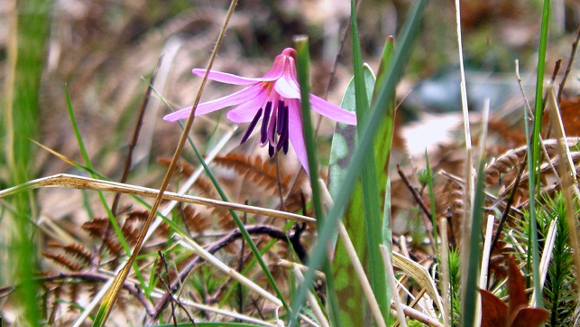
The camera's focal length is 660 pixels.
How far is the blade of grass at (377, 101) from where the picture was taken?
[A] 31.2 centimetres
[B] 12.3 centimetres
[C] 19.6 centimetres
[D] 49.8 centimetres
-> B
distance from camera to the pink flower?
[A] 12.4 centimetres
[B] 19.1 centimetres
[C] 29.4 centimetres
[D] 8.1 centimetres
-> B
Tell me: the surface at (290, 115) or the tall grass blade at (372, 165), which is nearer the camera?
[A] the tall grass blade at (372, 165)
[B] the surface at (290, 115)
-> A
